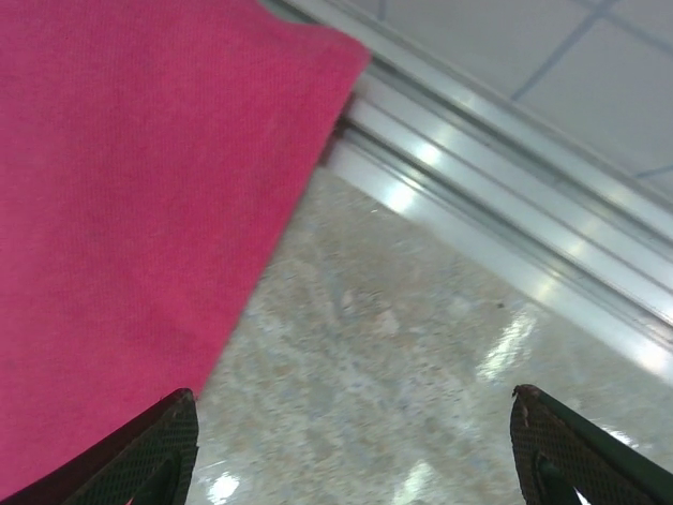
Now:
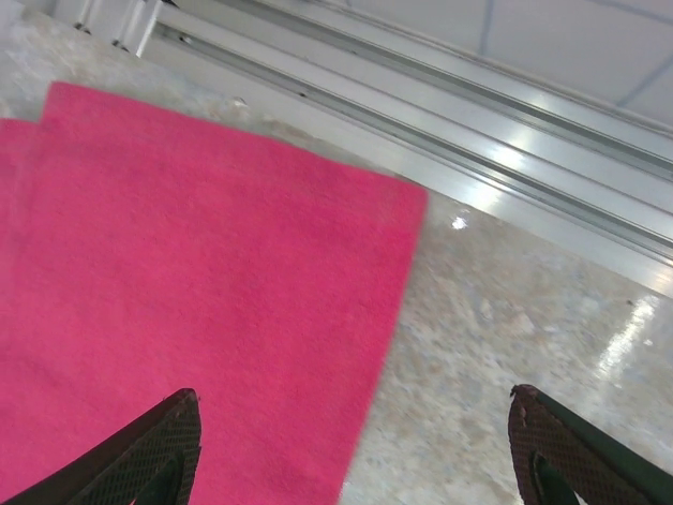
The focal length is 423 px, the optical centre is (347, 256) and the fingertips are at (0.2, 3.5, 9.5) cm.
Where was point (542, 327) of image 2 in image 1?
[408, 327]
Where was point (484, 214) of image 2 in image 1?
[358, 192]
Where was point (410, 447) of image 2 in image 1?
[244, 464]
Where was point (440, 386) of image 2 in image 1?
[286, 391]
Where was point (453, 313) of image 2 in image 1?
[310, 304]
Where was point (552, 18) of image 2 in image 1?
out of view
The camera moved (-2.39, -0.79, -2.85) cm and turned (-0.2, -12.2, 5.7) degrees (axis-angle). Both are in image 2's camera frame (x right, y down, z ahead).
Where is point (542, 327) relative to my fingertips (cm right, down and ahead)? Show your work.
Same point in image 1: (408, 327)
Lens distortion: small
With the camera's turn undone = (408, 327) rotated by (0.2, 12.2, -5.7) degrees = (511, 318)
Parallax in x = 511 - 542 = -31 px
Pixels from centre = 511 - 347 = 164 px
Depth = (focal length × move right - pixels from centre × move ahead) / parallax = (423 × (-2.39) - 164 × (-2.85)) / (-31) = (-1010.97 - (-467.4)) / (-31) = -543.57 / (-31) = 17.5 cm
Right of the camera = (x - centre x) × depth / focal length = (542 - 347) × 17.5 / 423 = 8.1 cm
Down from the camera = (y - centre y) × depth / focal length = (327 - 256) × 17.5 / 423 = 2.9 cm
Offset = (right, down, depth) - fingertips = (8.1, 2.9, 17.5) - (0.2, 3.5, 9.5) = (7.9, -0.6, 8.0) cm
Is that point where the fingertips would close? no
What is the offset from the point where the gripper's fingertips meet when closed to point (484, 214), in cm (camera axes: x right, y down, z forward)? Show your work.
Same point in image 1: (358, 192)
Lens distortion: small
With the camera's turn undone = (358, 192) rotated by (0.2, 12.2, -5.7) degrees = (443, 183)
Parallax in x = 443 - 484 = -41 px
Pixels from centre = 443 - 347 = 96 px
Depth = (focal length × move right - pixels from centre × move ahead) / parallax = (423 × (-2.39) - 96 × (-2.85)) / (-41) = (-1010.97 - (-273.6)) / (-41) = -737.37 / (-41) = 18.0 cm
Right of the camera = (x - centre x) × depth / focal length = (484 - 347) × 18.0 / 423 = 5.8 cm
Down from the camera = (y - centre y) × depth / focal length = (214 - 256) × 18.0 / 423 = -1.8 cm
Offset = (right, down, depth) - fingertips = (5.8, -1.8, 18.0) - (0.2, 3.5, 9.5) = (5.6, -5.3, 8.5) cm
Is that point where the fingertips would close? no
